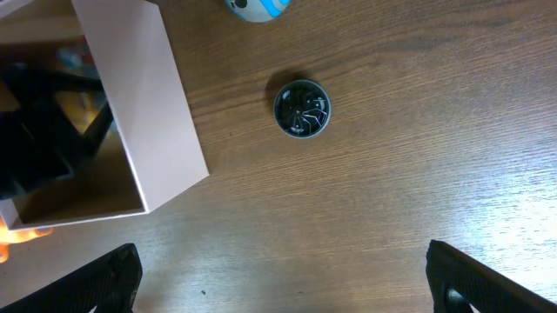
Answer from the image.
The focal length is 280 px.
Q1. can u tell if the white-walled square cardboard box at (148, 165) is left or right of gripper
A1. left

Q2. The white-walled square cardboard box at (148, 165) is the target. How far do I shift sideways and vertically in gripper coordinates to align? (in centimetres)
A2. 11.3 to the left; 4.0 down

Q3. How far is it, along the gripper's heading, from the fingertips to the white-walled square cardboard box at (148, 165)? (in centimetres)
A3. 14.8

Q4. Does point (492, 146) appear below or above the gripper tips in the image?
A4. above

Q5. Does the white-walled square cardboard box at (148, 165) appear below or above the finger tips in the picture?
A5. above

